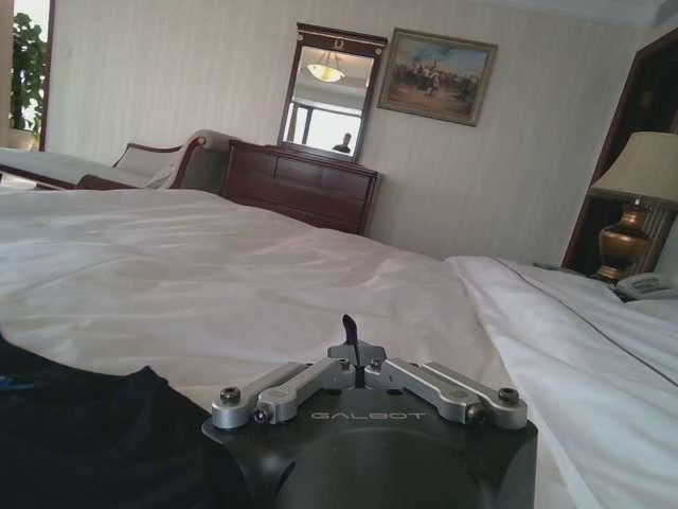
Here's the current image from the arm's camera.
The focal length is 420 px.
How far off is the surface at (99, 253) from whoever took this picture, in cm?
Close to 67.9 centimetres.

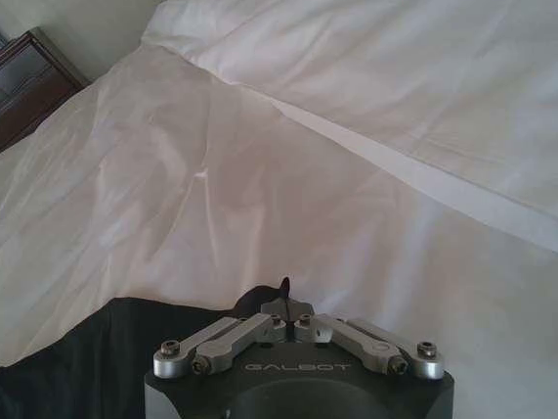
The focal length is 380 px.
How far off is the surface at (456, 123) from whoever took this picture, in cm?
Close to 21.3 centimetres.

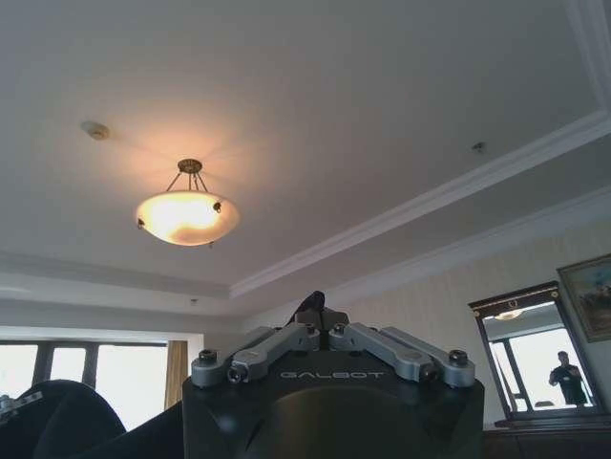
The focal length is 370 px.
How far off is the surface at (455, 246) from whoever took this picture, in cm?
Close to 334.8 centimetres.

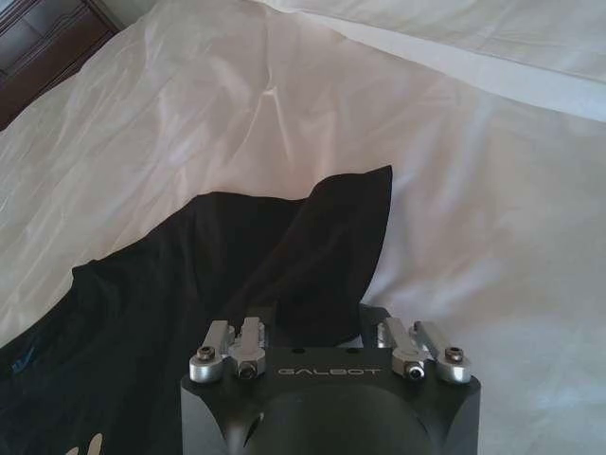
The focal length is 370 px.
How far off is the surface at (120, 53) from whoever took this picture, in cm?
Close to 102.5 centimetres.

